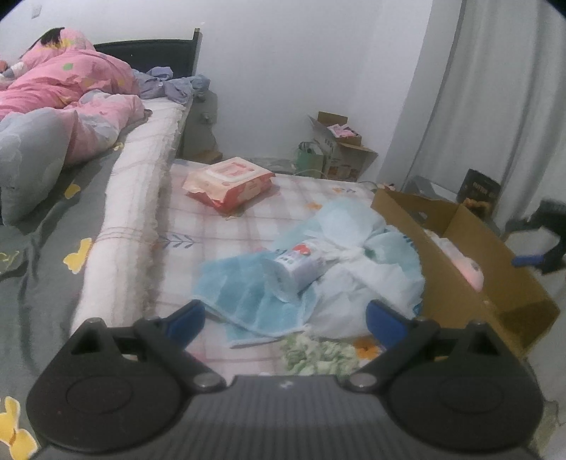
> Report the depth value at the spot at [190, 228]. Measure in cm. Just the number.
42.8
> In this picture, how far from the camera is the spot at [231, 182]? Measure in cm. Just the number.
48.7
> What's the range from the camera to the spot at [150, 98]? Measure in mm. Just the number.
1155
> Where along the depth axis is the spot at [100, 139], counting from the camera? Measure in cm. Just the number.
48.1
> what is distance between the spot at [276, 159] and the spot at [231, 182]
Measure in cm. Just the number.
166.2
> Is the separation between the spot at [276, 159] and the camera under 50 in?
No
